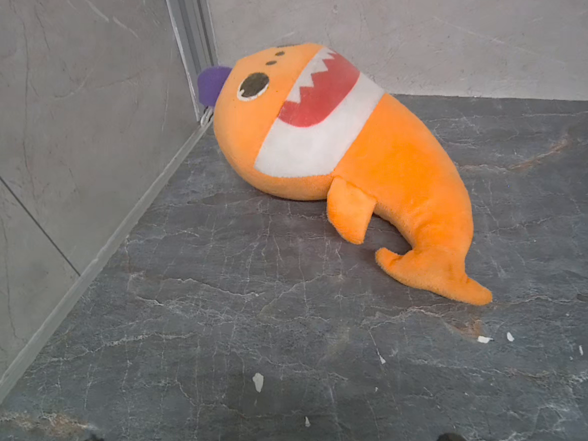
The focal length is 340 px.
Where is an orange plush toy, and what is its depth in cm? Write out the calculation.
Location: (317, 136)
Opposite edges: (327, 214), (400, 103)
Size in the image = sqrt((400 - 327)**2 + (214 - 103)**2) = 133 px
Real size ~ 8.7 cm
Depth = focal length * real size / size in the image = 340 * 8.7 / 133 = 22.2 cm
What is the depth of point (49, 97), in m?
0.272
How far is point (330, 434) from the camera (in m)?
0.171
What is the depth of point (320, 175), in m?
0.230
